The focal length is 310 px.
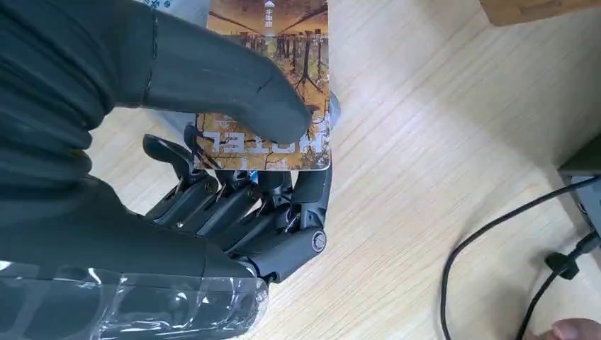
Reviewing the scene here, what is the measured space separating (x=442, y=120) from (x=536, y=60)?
0.09 m

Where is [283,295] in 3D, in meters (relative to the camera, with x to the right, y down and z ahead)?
(-0.015, 0.101, 0.253)

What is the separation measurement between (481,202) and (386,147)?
0.10m

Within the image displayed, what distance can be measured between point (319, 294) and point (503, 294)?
18.4cm

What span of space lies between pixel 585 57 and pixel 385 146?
6.82 inches

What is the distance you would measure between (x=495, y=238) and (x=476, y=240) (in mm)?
19

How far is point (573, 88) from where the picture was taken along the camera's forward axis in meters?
0.24

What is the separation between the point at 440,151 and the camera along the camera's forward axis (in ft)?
0.79

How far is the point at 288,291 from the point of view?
0.829 ft

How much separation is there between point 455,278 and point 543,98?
0.17 meters

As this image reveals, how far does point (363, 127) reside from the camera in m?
0.23

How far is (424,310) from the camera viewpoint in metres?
0.28

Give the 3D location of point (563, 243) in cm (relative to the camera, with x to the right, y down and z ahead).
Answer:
(25.0, 6.8, 28.9)

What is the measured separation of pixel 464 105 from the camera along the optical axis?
0.23 metres

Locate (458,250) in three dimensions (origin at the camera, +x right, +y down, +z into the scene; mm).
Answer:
(139, 69, 268)

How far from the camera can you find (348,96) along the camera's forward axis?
8.54 inches

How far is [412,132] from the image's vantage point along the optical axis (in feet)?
0.76

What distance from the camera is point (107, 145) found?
19.2 centimetres
